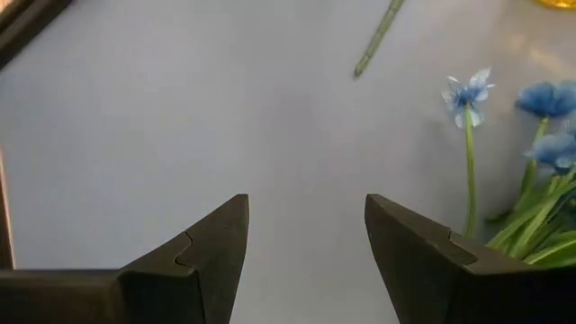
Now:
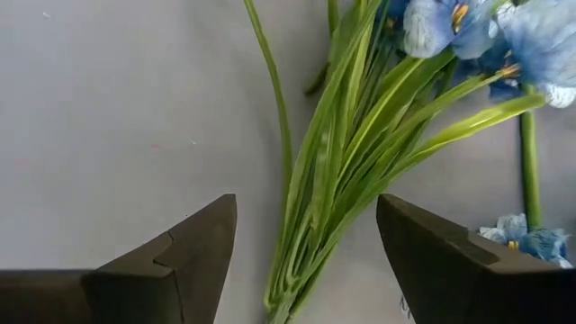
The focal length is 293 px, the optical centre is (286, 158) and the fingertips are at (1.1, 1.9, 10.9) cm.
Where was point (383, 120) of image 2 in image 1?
[557, 258]
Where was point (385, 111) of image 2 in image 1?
[558, 253]
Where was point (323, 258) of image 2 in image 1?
out of view
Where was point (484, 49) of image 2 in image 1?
out of view
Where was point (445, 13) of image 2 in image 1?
out of view
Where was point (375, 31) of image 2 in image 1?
[558, 204]
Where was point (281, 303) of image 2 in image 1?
out of view
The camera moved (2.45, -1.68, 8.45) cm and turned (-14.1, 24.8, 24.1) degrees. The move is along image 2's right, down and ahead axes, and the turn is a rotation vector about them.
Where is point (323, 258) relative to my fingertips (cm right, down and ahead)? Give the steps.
In image 1: out of view, so can't triangulate
Depth ~ 12.1 cm
Right of the camera = (x - centre x) * depth / focal length = (323 - 286) * 12.1 / 293 = 1.5 cm
Down from the camera = (y - centre y) * depth / focal length = (258 - 158) * 12.1 / 293 = 4.1 cm
Offset = (right, down, depth) - fingertips = (1.5, 4.1, 12.1) - (1.1, 1.9, 10.9) = (0.4, 2.2, 1.2) cm
If I closed now, would that point be between the fingertips? no
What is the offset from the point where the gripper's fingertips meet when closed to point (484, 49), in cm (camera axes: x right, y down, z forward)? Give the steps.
In image 1: out of view, so can't triangulate
Depth ~ 9.8 cm
Right of the camera = (x - centre x) * depth / focal length = (484 - 286) * 9.8 / 293 = 6.6 cm
Down from the camera = (y - centre y) * depth / focal length = (49 - 158) * 9.8 / 293 = -3.6 cm
Offset = (right, down, depth) - fingertips = (6.6, -3.6, 9.8) - (1.1, 1.9, 10.9) = (5.5, -5.5, -1.1) cm
If I closed now, would that point be between the fingertips? no
